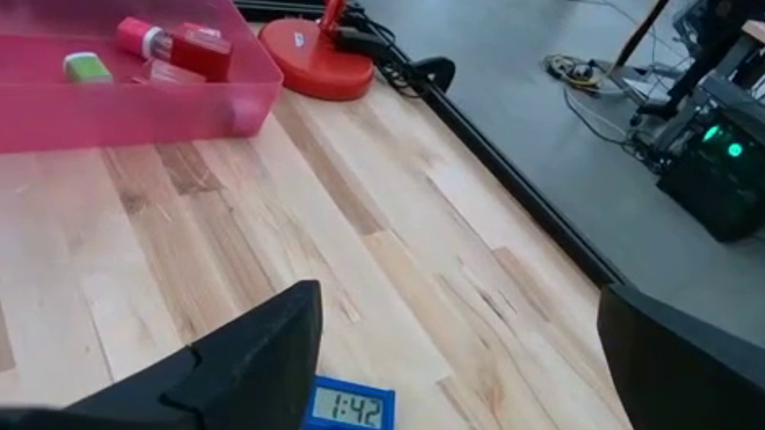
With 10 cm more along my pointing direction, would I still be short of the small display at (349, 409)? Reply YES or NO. YES.
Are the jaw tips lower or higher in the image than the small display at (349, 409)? The jaw tips are higher in the image.
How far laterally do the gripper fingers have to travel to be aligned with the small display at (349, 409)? It's 5.2 cm left.
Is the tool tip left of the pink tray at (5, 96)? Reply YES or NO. NO.
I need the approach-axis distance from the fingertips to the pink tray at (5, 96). The pink tray at (5, 96): 27.9 cm.
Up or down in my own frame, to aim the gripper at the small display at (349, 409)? Shift down.
